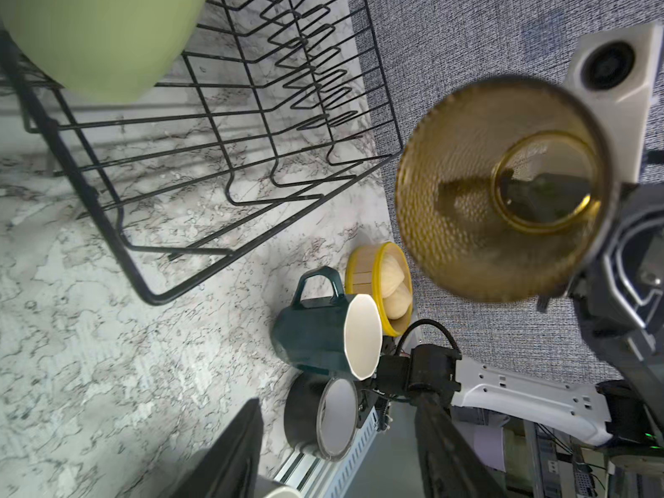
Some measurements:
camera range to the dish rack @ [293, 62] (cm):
43.6
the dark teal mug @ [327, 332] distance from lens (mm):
279
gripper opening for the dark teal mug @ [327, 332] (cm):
11.4
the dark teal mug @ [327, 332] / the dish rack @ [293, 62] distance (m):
0.388
